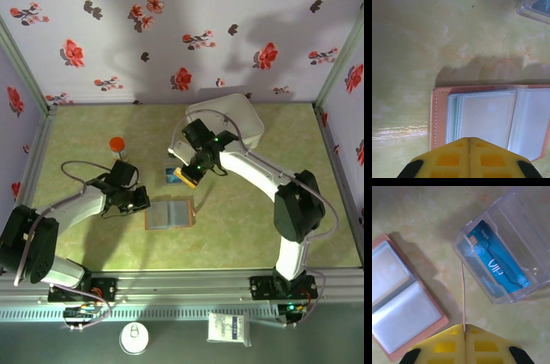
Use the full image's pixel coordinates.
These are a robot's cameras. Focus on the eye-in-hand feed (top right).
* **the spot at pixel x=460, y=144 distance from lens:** 81 millimeters
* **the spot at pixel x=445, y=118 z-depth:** 122 millimeters
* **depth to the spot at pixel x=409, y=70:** 105 millimeters
